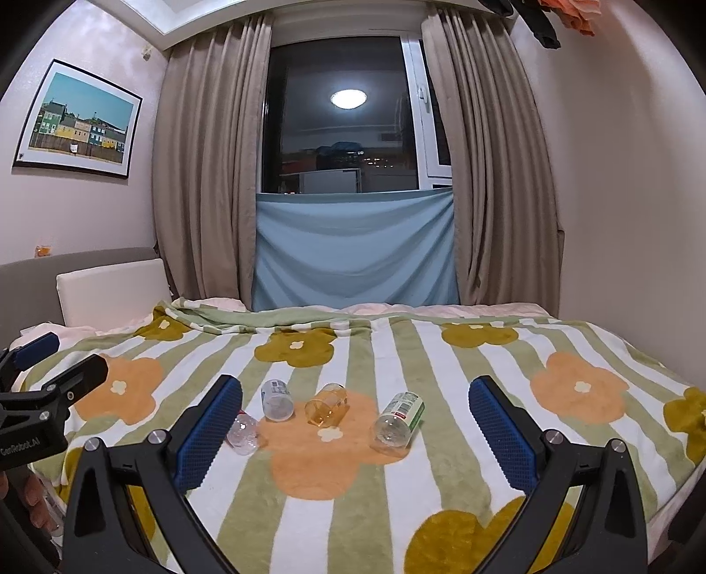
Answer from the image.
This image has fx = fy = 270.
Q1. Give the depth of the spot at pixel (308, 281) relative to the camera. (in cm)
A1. The spot at pixel (308, 281) sits about 132.4 centimeters away.

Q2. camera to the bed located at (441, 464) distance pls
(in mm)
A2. 336 millimeters.

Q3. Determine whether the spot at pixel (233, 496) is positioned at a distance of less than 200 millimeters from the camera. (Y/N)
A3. N

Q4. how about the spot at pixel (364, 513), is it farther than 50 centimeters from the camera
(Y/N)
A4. N

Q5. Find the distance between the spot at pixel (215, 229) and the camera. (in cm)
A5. I'd estimate 104.8 centimeters.

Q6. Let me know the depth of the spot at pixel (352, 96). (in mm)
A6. Roughly 1172 millimeters.

